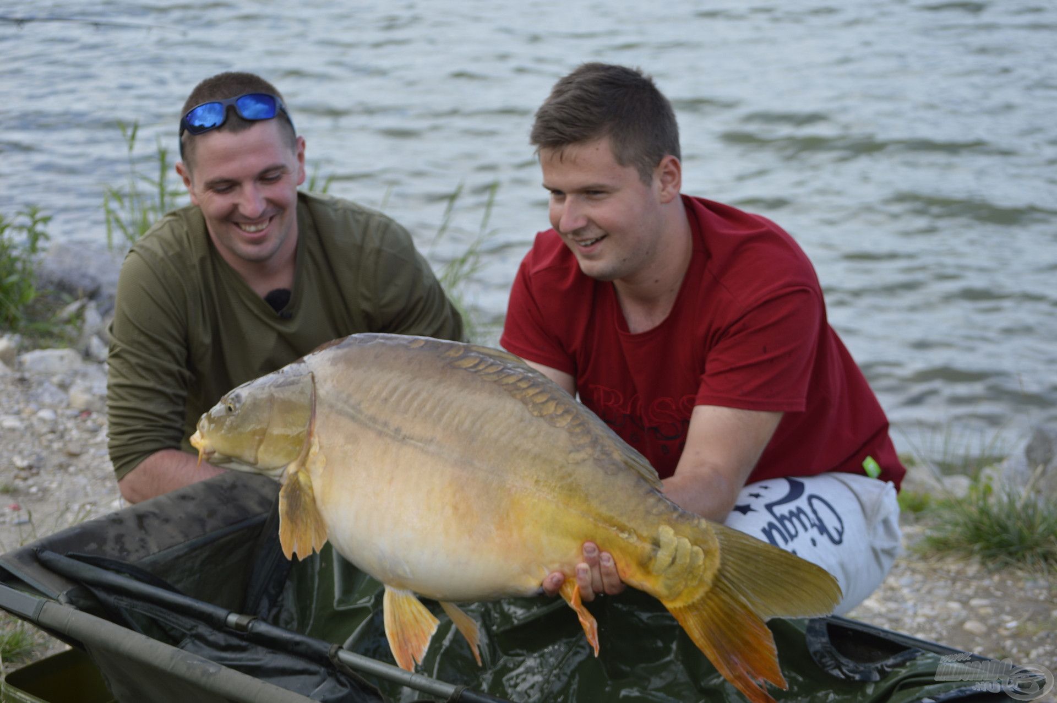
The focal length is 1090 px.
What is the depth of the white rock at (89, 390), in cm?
377.9
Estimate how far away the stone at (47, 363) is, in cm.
399.8
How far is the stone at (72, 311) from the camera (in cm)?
449.2
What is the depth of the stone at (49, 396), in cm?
377.0
